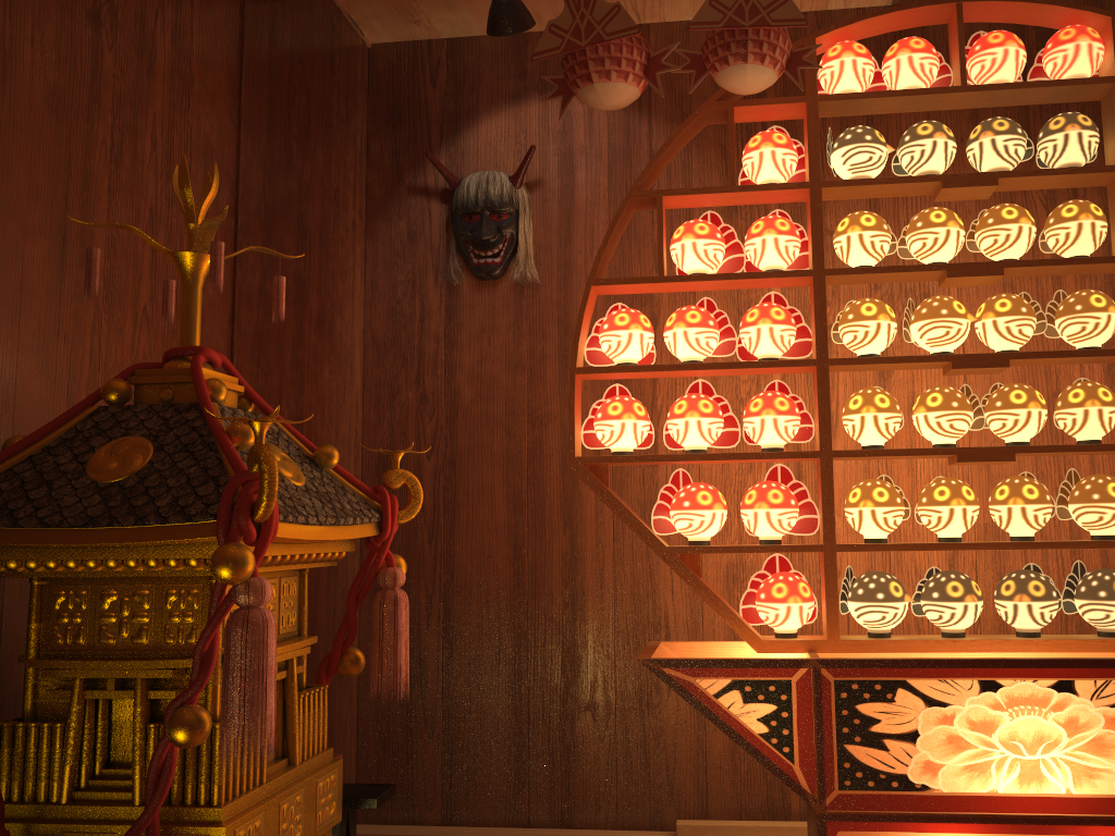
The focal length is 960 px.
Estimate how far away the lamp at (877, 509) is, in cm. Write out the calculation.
Opposite edges: (854, 529), (899, 487)
Physical size ≈ 14.8 cm
Apparent size = √((899 − 854)² + (529 − 487)²) = 62 px
Depth = focal length × physical size ÷ apparent size = 960 × 14.8 ÷ 62 = 229.2 cm
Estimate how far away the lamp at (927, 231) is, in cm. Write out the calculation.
Opposite edges: (898, 239), (965, 239)
Physical size ≈ 16.2 cm
Apparent size = 965 − 898 = 67 px
Depth = focal length × physical size ÷ apparent size = 960 × 16.2 ÷ 67 = 232.1 cm
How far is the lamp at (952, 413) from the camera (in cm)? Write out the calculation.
Opposite edges: (911, 417), (983, 417)
Physical size ≈ 17.2 cm
Apparent size = 983 − 911 = 72 px
Depth = focal length × physical size ÷ apparent size = 960 × 17.2 ÷ 72 = 229.3 cm
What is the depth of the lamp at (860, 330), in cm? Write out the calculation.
Opposite edges: (831, 328), (897, 327)
Physical size ≈ 16.2 cm
Apparent size = √((897 − 831)² + (328 − 327)²) = 66 px
Depth = focal length × physical size ÷ apparent size = 960 × 16.2 ÷ 66 = 235.6 cm
